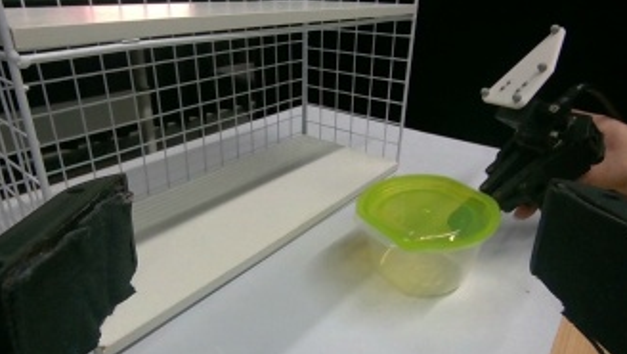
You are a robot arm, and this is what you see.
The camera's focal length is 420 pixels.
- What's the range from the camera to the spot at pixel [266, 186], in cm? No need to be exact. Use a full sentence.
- The distance between the lens and the spot at pixel [266, 186] is 46 cm.
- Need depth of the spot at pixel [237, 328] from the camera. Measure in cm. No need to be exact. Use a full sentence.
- Seen from the camera, the spot at pixel [237, 328] lies at a depth of 29 cm.
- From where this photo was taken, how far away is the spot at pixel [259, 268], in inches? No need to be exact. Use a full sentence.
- In this image, the depth of the spot at pixel [259, 268] is roughly 14 in.
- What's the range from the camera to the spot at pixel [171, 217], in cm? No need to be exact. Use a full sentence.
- Measured from the camera, the spot at pixel [171, 217] is 39 cm away.
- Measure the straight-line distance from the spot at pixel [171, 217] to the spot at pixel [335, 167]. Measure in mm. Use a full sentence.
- The estimated distance from the spot at pixel [335, 167] to the spot at pixel [171, 217] is 207 mm.
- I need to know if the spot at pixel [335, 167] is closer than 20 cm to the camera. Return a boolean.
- false
